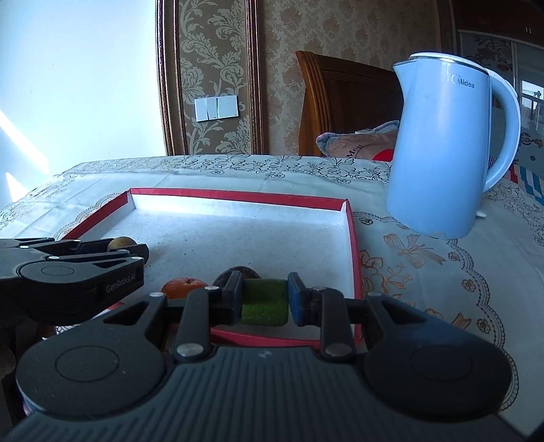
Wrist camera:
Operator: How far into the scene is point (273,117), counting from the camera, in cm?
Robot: 110.8 cm
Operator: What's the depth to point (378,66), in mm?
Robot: 1339 mm
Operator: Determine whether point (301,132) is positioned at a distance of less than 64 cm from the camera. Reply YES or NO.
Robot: NO
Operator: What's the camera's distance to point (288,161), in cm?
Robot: 54.5 cm
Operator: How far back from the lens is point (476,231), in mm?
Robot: 270 mm
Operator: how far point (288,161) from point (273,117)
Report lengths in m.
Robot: 0.654 m
